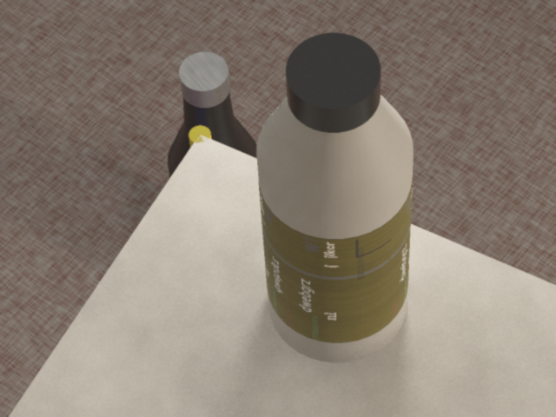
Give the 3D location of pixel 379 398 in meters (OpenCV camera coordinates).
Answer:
(0.037, 0.069, 0.695)

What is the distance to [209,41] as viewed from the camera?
1.466 meters

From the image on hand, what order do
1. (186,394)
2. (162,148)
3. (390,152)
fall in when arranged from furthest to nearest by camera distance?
(162,148), (186,394), (390,152)

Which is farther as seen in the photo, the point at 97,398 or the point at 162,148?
the point at 162,148

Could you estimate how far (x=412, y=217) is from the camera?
137.1cm

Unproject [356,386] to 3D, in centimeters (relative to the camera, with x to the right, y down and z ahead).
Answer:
(2.9, 6.5, 69.8)

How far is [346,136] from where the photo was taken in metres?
0.606

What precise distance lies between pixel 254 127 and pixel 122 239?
135 mm

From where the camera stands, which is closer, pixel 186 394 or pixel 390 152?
pixel 390 152

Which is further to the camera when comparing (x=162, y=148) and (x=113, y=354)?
(x=162, y=148)

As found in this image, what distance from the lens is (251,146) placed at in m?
1.226

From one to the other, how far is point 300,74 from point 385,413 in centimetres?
15.3

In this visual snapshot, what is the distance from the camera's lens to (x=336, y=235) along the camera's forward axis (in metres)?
0.631

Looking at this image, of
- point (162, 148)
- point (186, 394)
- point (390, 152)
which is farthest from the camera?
point (162, 148)

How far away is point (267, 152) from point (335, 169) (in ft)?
0.091

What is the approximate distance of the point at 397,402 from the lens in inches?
27.33

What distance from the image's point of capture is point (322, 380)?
70.0cm

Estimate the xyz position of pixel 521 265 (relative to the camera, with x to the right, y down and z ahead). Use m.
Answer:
(0.172, 0.040, 1.346)

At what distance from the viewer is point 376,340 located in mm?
698

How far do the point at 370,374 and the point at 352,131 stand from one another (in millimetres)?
129

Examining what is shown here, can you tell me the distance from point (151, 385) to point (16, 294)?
661 mm

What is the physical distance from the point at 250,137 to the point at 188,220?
493mm

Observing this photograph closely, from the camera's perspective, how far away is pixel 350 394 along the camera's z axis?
2.285 feet
